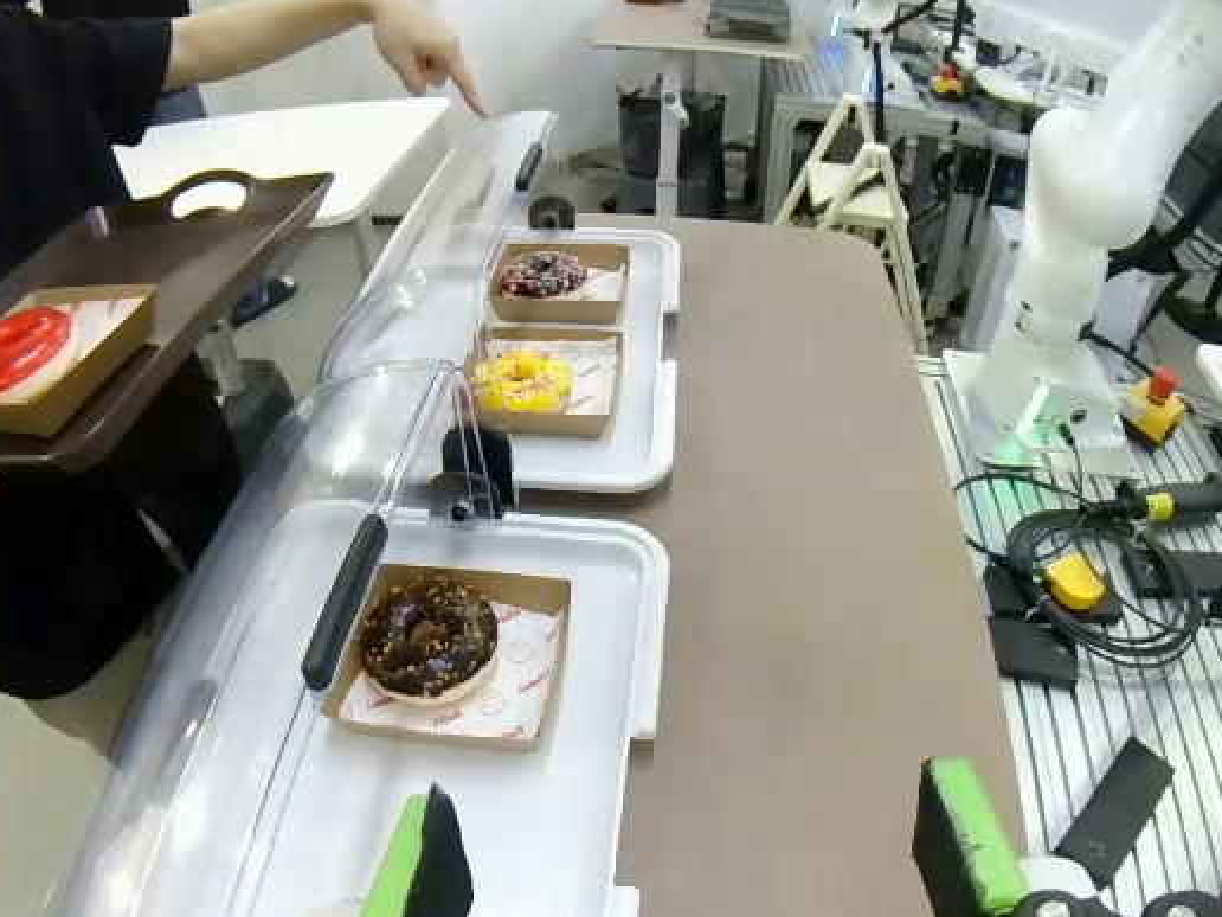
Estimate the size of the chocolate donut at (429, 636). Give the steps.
Real span ≈ 9.2 cm
Opposite edges: (382, 688), (477, 592)
Span in the image = √((477 - 382)² + (688 - 592)²) = 135 px
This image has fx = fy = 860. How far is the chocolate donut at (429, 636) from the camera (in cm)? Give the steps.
Depth = focal length × real span / span in the image = 860 × 9.2 / 135 = 58.6 cm
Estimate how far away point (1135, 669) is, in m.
0.793
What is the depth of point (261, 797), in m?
0.469
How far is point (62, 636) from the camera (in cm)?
60.9
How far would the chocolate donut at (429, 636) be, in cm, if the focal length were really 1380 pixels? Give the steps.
Depth = focal length × real span / span in the image = 1380 × 9.2 / 135 = 94.0 cm
